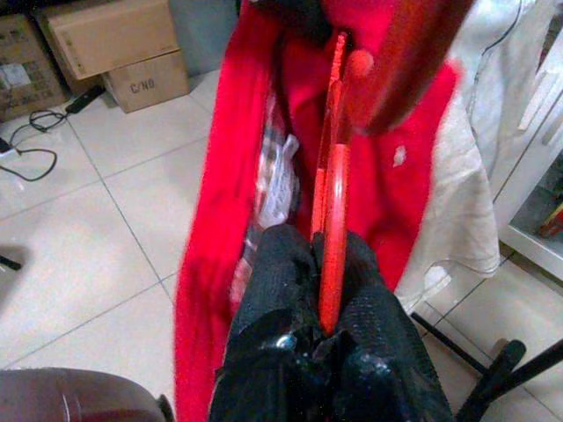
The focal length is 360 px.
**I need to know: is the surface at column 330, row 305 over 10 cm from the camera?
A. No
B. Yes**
A

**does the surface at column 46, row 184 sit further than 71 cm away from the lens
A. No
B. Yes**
B

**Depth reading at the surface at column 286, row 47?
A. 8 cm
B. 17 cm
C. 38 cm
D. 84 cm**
B

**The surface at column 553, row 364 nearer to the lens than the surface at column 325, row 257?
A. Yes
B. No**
B

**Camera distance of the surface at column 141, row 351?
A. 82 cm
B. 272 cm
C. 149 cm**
A

